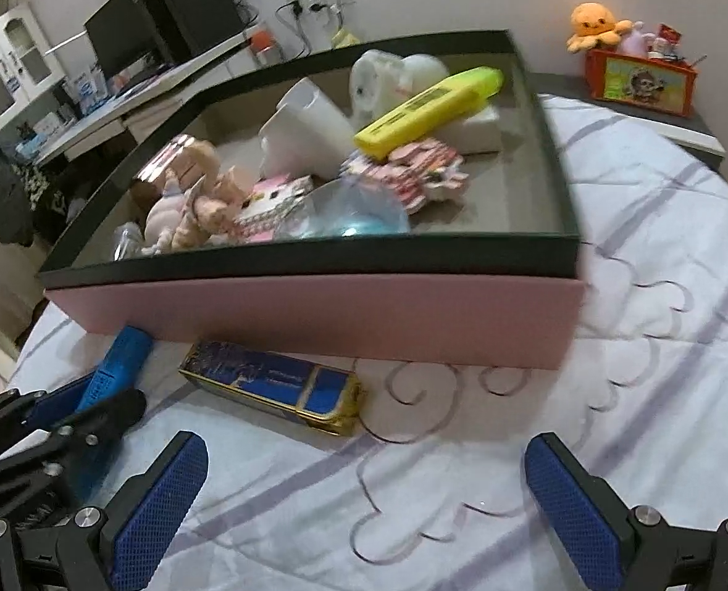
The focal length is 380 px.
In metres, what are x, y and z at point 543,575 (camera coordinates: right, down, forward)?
(0.051, 0.077, 0.076)

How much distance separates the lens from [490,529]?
9.1 cm

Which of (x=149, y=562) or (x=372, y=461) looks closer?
(x=149, y=562)

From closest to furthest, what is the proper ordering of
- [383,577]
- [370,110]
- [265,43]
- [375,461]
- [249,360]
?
1. [383,577]
2. [375,461]
3. [249,360]
4. [370,110]
5. [265,43]

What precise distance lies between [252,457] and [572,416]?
112 mm

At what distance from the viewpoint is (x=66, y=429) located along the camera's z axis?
0.12 m

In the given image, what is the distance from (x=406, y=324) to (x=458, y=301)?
0.068ft

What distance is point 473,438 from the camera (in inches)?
4.37

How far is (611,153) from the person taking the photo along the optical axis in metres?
0.18

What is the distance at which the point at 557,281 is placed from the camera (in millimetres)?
86

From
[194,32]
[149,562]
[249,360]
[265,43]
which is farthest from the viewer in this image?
[265,43]

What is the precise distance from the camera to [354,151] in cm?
20.2

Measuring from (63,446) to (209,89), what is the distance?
314 millimetres

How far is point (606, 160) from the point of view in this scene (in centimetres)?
17.5

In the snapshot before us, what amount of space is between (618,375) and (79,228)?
0.30 metres

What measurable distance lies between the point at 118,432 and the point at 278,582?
4.03 inches

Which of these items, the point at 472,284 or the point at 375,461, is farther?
the point at 375,461

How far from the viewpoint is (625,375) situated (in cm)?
10.6

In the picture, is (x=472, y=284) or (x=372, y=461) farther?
(x=372, y=461)

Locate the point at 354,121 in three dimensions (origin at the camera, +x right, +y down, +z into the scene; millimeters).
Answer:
(-7, -132, 268)

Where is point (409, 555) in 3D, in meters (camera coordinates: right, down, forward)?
(0.014, 0.076, 0.092)

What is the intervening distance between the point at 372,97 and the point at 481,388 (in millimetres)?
193

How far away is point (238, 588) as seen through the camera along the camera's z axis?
0.309 ft
